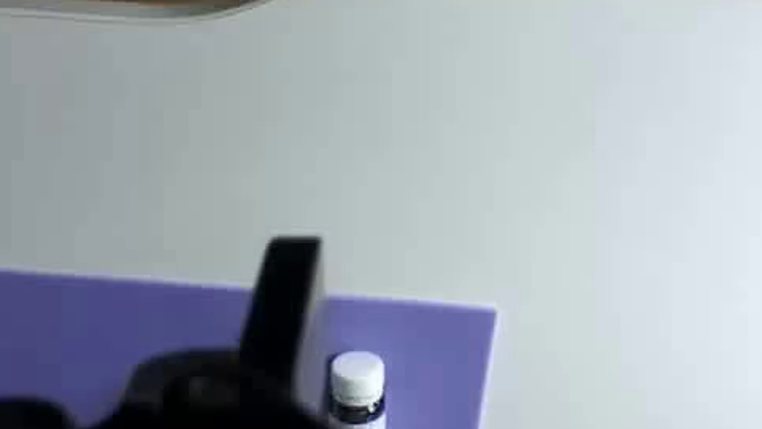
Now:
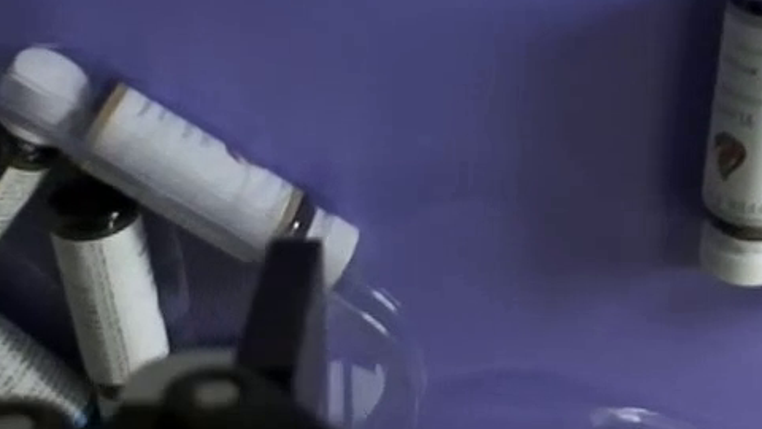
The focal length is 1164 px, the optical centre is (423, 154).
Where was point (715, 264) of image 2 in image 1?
out of view
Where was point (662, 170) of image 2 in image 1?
out of view
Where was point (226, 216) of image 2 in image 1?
out of view
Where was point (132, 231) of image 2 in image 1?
out of view
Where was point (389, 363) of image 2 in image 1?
out of view
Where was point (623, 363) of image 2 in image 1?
out of view
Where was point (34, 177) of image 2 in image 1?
out of view
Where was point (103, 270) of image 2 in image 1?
out of view
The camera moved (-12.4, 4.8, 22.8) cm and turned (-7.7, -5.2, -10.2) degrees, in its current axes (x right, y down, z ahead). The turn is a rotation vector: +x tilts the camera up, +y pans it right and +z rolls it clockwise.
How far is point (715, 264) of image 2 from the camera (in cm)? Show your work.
Match in image 1: out of view, so can't triangulate
Depth by eye: about 29.7 cm
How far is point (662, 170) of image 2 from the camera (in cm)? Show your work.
Match in image 1: out of view, so can't triangulate
Depth by eye: about 30.5 cm
